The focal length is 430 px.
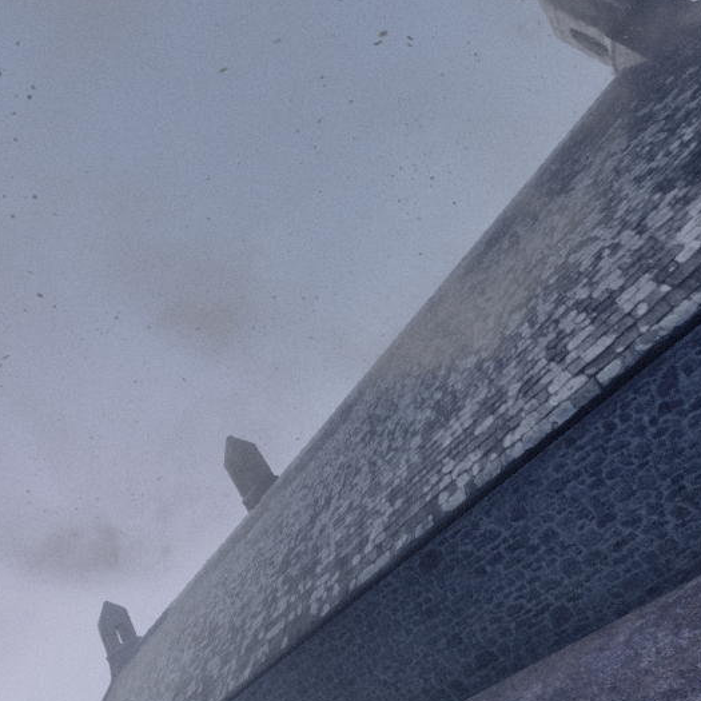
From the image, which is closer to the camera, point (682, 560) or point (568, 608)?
point (682, 560)

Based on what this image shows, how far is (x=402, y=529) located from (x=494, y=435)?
3.03 m

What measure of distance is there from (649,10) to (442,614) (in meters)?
15.7

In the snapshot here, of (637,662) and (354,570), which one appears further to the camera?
(354,570)

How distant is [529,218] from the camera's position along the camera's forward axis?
1241cm

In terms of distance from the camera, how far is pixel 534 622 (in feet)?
24.8

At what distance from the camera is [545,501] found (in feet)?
24.6

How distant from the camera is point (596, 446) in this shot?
23.1 ft

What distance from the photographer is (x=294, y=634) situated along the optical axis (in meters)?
11.0

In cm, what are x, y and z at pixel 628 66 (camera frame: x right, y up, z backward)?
(777, 789, -1216)

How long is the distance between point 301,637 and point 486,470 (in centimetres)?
686

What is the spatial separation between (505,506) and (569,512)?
1099 mm

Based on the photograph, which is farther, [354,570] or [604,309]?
[354,570]

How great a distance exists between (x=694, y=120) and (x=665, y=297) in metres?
4.38

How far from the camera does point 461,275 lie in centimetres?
1470

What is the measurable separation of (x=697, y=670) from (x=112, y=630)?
36.1 m

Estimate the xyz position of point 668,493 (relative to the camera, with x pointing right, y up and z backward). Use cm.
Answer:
(493, -222, -646)

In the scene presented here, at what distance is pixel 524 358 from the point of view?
9.03 meters

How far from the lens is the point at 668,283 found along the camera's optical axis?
6.89m

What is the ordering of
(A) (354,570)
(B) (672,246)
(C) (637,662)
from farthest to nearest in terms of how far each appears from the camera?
1. (A) (354,570)
2. (B) (672,246)
3. (C) (637,662)

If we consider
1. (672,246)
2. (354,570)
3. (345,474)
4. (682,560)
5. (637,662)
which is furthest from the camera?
(345,474)

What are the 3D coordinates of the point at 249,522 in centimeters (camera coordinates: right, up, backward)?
(-510, -877, -2135)

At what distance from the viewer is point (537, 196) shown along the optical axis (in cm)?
1276
